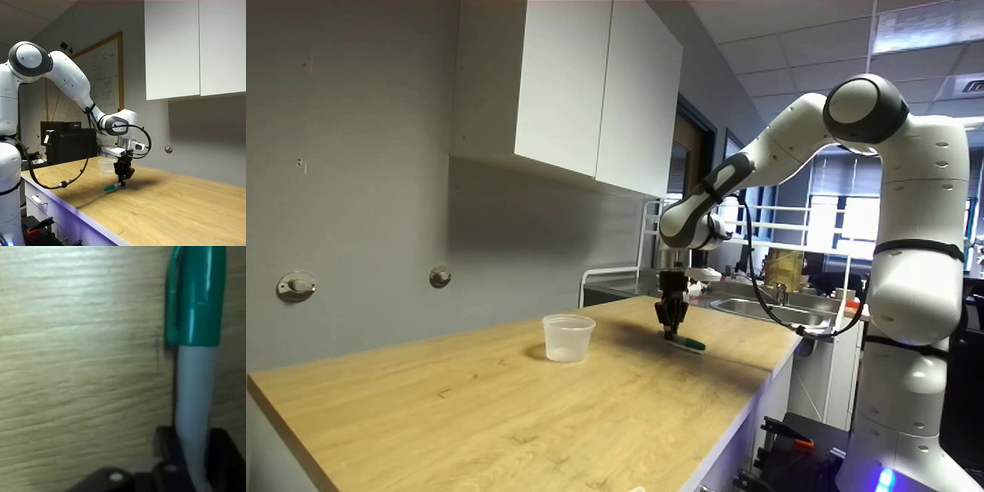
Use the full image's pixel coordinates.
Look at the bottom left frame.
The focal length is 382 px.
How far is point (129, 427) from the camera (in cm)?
18.8
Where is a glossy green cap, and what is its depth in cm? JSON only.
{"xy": [201, 292], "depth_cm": 14.4}
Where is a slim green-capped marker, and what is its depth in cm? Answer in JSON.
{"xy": [197, 366], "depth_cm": 15.1}
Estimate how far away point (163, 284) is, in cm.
17.3
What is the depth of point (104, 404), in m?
0.18
